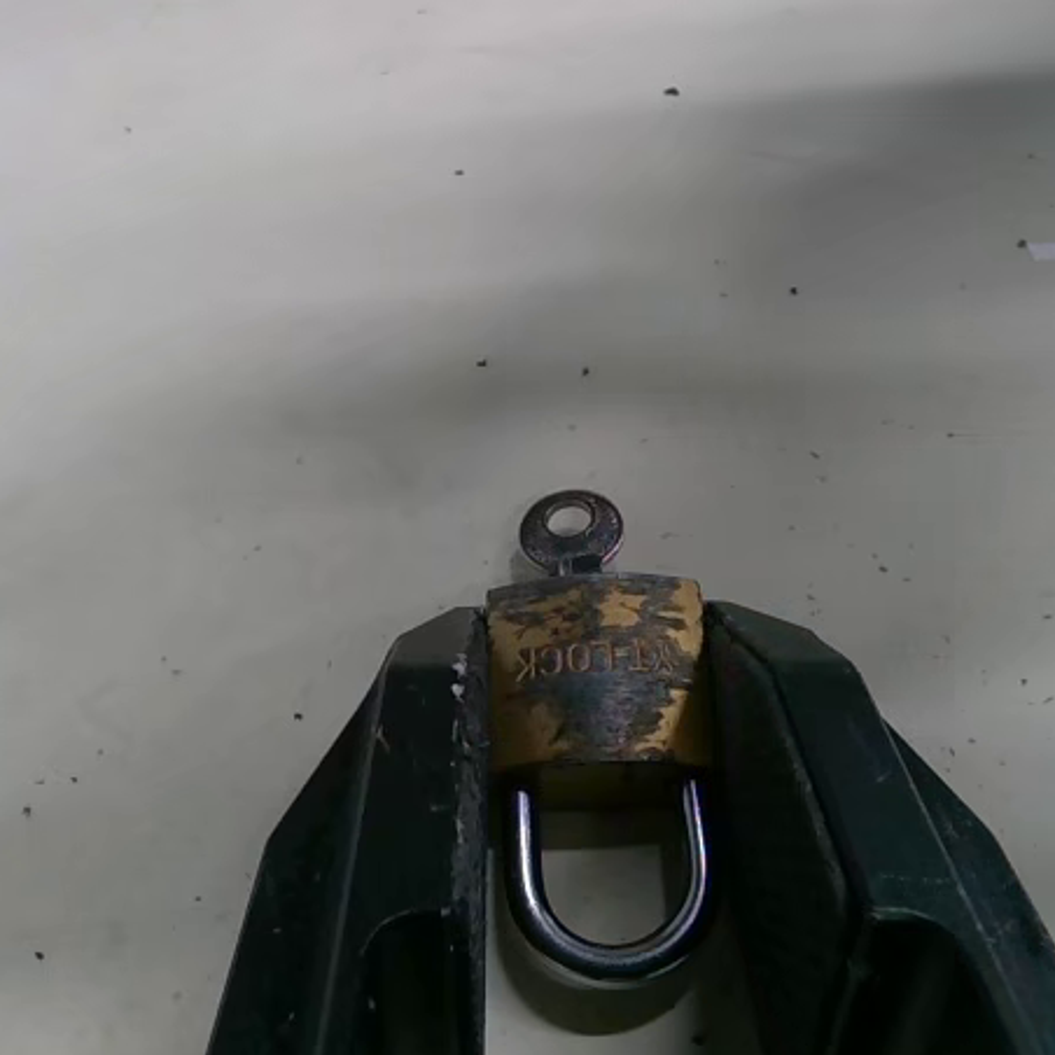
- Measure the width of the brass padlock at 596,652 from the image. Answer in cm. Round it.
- 2cm
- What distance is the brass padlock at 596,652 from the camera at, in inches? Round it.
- 4in
